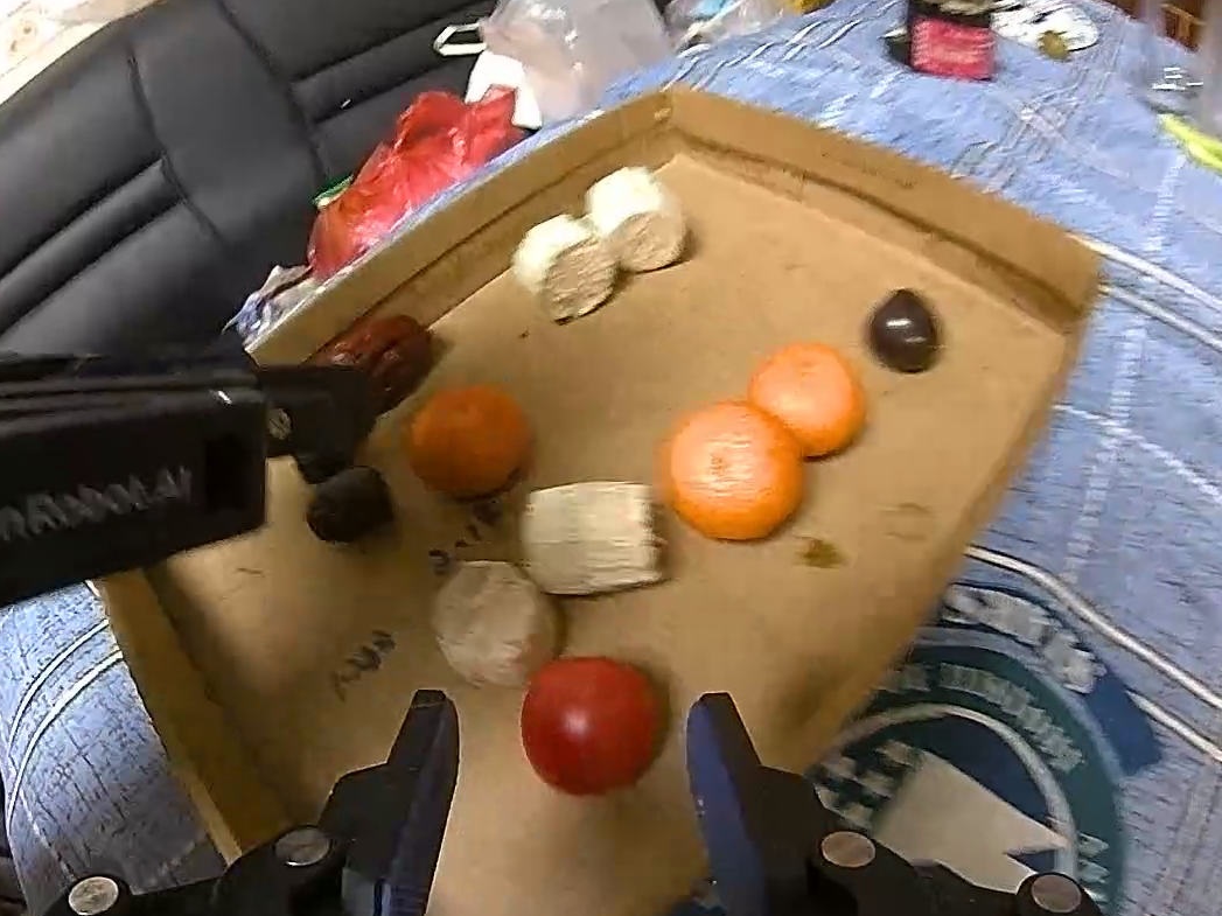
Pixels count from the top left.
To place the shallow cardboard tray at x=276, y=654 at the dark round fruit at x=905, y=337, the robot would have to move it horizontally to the right in the image.
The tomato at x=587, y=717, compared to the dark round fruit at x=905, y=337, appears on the left side in the image.
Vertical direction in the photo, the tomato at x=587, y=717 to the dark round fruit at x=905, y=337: up.
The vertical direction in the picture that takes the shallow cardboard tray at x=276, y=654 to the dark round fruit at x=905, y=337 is up.
